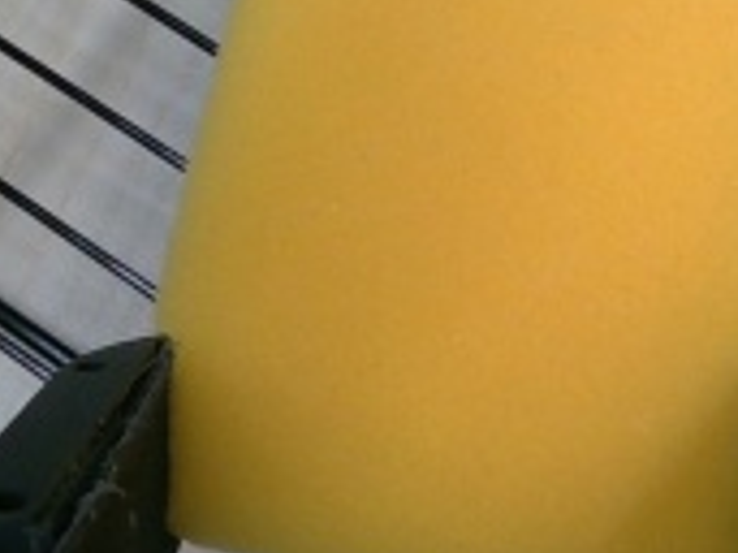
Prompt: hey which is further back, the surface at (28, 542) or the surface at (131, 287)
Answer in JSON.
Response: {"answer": "surface at (131, 287)"}

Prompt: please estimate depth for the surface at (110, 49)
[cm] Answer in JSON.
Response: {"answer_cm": 18}

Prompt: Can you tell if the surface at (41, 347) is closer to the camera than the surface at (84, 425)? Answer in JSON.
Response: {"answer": false}

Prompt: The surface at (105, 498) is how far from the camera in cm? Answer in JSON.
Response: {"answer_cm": 7}

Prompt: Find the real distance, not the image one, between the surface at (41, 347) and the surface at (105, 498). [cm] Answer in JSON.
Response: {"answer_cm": 10}

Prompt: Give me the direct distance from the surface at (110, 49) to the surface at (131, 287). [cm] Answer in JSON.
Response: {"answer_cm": 5}

